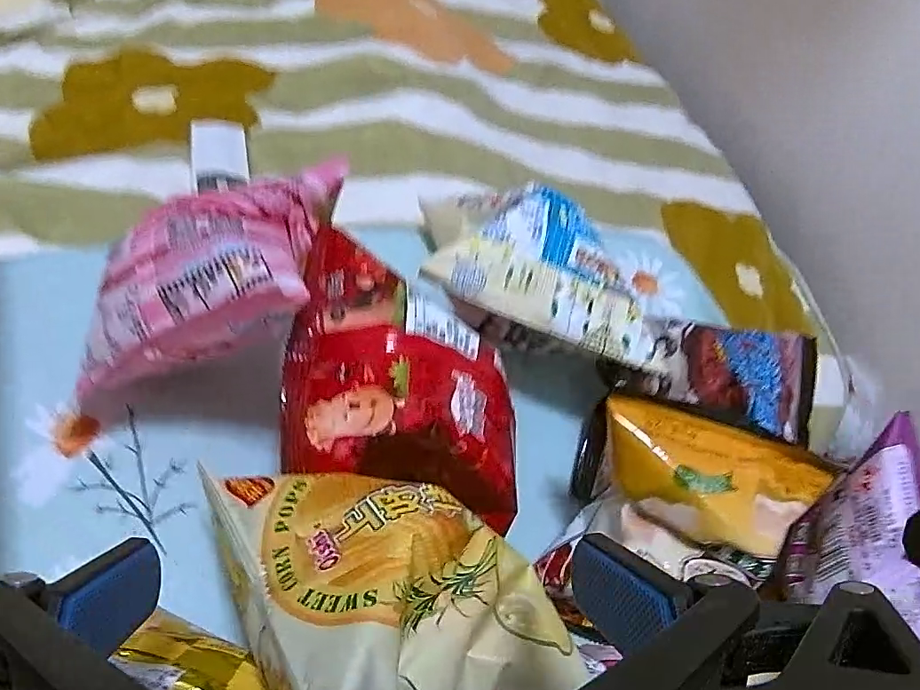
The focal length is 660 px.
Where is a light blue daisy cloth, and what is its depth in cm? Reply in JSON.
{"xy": [19, 329], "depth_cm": 27.8}
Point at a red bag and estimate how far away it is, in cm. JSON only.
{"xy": [400, 418], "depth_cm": 19.6}
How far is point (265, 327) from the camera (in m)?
0.23
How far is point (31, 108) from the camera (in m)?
0.57
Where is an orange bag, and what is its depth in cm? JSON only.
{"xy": [702, 480], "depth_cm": 21.1}
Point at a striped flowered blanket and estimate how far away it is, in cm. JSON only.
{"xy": [374, 72], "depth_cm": 64.1}
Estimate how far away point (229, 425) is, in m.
0.28
